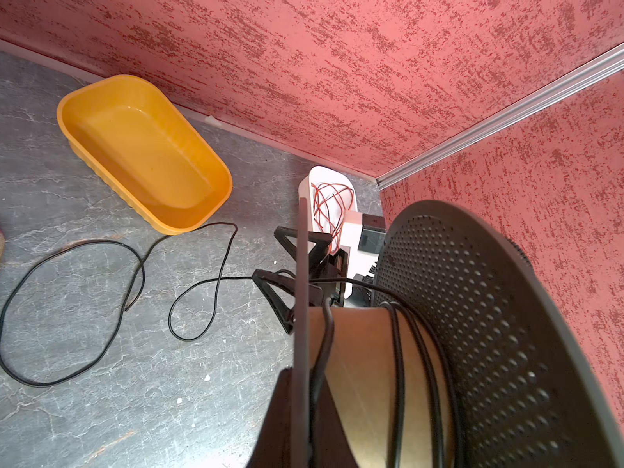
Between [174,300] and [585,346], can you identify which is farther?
[585,346]

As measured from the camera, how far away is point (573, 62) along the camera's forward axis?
58.4 cm

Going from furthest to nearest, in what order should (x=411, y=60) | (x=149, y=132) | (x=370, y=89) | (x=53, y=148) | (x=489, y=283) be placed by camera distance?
1. (x=370, y=89)
2. (x=411, y=60)
3. (x=149, y=132)
4. (x=53, y=148)
5. (x=489, y=283)

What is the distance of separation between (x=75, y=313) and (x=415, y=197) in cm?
89.6

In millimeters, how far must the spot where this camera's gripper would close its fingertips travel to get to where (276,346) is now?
475

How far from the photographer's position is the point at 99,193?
0.402 meters

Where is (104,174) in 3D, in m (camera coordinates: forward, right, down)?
(0.359, -0.294, -0.079)

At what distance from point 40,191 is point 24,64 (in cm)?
19.3

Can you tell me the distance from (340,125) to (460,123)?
1.124 ft

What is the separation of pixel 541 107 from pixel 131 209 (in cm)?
93.1

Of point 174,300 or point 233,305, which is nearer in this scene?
point 174,300

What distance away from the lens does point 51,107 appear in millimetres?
388

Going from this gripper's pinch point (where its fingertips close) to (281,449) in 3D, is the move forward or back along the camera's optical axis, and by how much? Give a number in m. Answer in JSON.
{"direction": "back", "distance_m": 0.033}

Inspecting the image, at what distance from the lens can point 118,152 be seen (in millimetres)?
430

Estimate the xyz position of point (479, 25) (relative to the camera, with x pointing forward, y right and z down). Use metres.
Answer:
(0.464, 0.287, -0.335)

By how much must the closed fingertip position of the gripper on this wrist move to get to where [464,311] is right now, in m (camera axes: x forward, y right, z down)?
(0.006, 0.061, -0.024)

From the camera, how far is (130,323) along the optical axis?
38.8 cm

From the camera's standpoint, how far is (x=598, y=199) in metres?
0.587

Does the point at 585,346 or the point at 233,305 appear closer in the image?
the point at 233,305

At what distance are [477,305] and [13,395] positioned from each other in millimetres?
486

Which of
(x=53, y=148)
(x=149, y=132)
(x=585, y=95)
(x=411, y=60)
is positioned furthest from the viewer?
(x=585, y=95)

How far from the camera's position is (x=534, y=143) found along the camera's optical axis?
67.6 centimetres

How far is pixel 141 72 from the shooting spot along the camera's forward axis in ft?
1.522

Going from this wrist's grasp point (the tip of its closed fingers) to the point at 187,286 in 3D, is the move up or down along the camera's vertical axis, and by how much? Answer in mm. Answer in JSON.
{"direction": "down", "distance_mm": 36}

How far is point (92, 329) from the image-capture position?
0.358m

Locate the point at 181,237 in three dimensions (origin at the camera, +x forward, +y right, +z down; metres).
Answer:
(0.468, -0.237, 0.006)

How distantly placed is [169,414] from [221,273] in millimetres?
218
